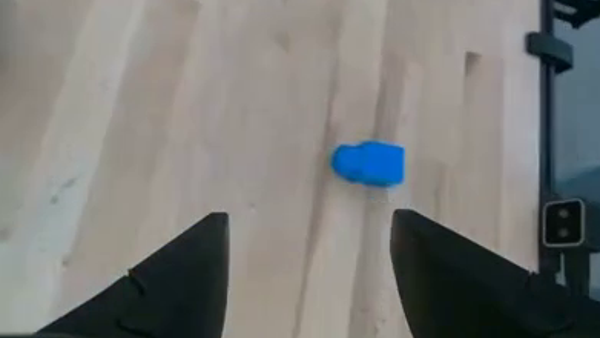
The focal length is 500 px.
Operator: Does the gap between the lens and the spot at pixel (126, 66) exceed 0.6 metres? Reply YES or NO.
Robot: NO
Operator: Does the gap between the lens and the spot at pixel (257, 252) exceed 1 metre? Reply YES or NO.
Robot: NO
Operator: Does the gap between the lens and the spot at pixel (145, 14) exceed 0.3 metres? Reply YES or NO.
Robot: YES
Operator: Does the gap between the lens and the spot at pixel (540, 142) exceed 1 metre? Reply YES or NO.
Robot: NO
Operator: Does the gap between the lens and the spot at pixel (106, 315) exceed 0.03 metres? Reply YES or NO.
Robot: YES
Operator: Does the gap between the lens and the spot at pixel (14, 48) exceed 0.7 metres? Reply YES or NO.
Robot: NO
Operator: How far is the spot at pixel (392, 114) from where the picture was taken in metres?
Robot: It's roughly 0.491 metres from the lens.
